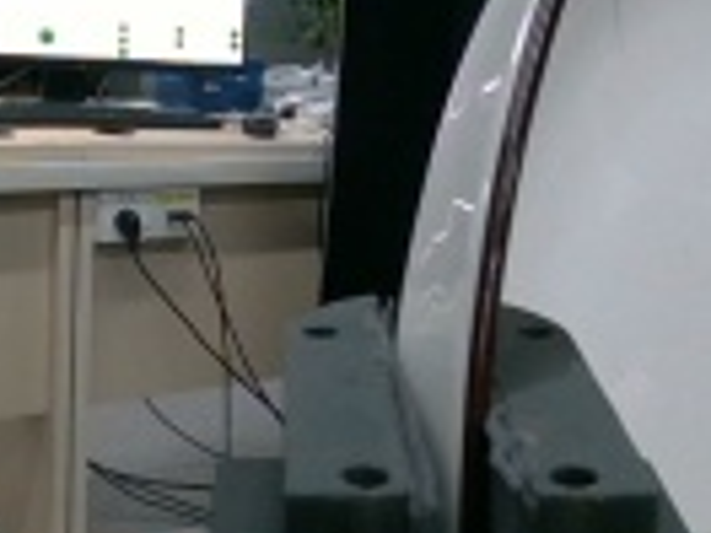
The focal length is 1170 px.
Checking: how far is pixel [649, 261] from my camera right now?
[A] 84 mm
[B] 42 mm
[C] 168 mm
C
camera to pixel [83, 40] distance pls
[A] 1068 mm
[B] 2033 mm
B
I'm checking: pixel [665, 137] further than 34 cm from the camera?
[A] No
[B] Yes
A
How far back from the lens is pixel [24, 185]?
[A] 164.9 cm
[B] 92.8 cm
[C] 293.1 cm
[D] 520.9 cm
A
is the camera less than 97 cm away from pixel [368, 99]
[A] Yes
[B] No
B
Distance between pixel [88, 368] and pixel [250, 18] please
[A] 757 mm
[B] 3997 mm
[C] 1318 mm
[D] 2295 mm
A
